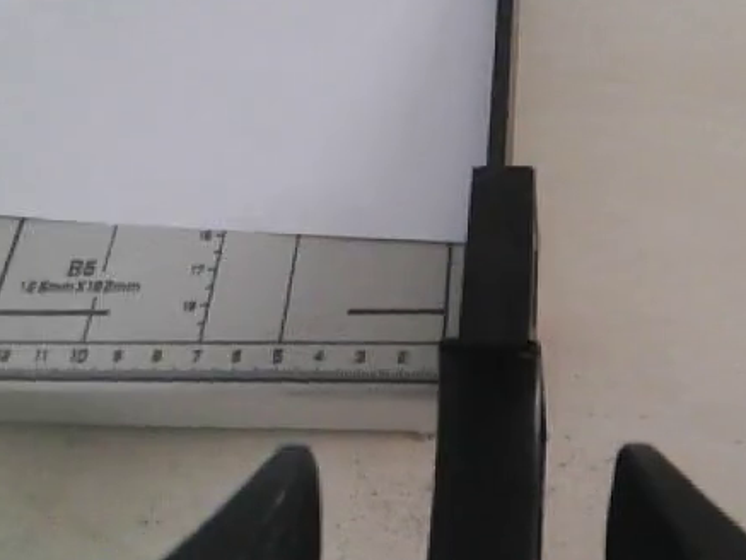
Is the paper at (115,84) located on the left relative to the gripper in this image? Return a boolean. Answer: True
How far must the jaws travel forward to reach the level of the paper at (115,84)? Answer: Still 0.156 m.
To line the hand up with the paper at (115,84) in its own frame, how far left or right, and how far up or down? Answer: Move the gripper 0.103 m left and 0.038 m up.
